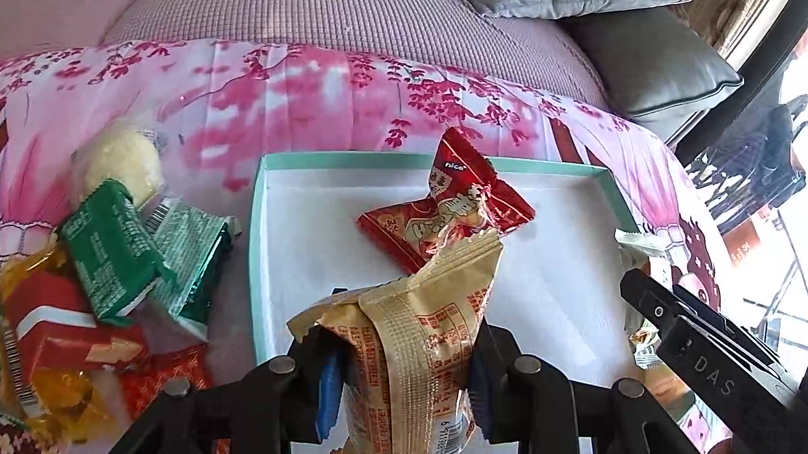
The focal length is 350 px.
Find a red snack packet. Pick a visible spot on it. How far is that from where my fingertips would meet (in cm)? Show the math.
Where the fingertips would meet: at (399, 301), depth ≈ 13.1 cm
Red snack packet: at (448, 210), depth ≈ 18.7 cm
Ahead = object depth − fingertip depth = 18.7 − 13.1 = 5.6 cm
Right of the fingertips ≈ 2.6 cm
Down from the fingertips ≈ -3.5 cm
Straight-line distance = √(ahead² + right² + down²) = √(5.6² + 2.6² + (-3.5)²) = 7.1 cm
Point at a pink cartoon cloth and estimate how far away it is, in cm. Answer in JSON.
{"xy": [309, 90], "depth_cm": 27.4}
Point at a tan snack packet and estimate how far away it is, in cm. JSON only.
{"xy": [418, 359], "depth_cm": 8.9}
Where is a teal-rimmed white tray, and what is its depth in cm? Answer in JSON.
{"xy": [539, 165], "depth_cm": 26.2}
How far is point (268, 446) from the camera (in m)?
0.05
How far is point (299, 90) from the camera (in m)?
0.27
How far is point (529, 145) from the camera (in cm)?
31.5
